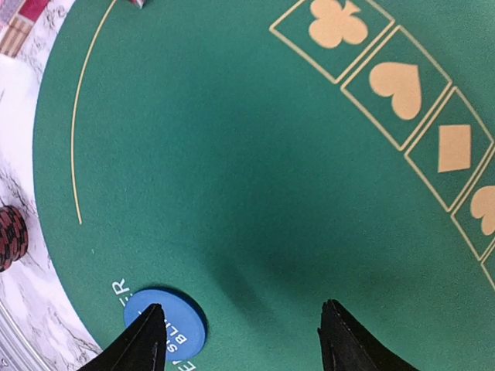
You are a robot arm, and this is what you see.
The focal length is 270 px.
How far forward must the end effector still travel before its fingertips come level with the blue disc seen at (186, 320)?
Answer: 2.1 centimeters
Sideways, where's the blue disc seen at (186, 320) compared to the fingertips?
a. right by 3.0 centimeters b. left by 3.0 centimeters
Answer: b
